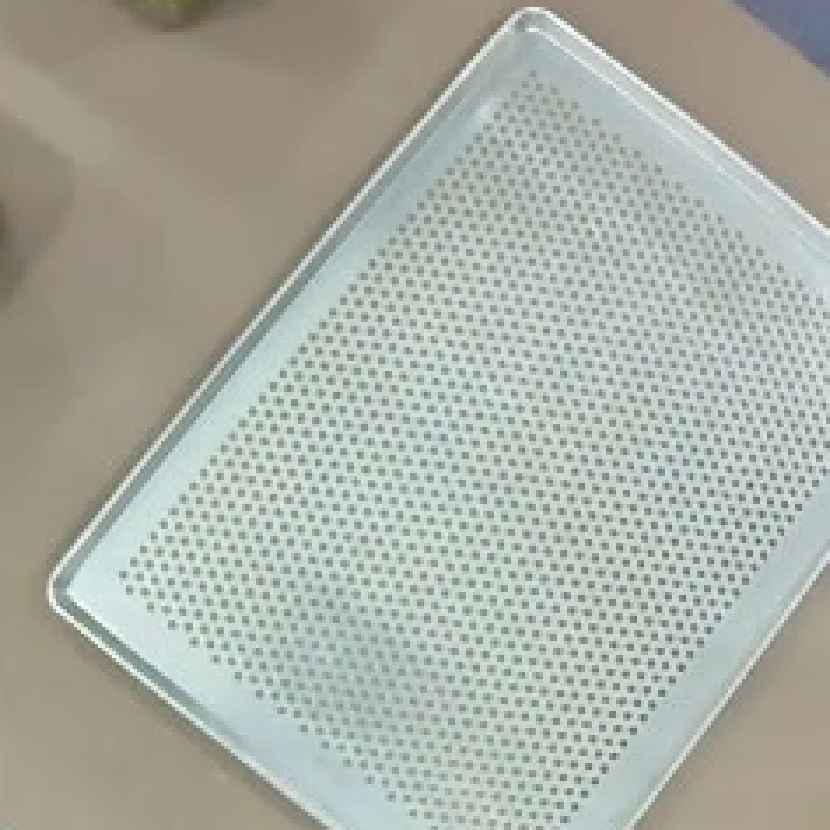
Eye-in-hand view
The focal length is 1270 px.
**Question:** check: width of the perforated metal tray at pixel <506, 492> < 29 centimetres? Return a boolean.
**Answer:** false

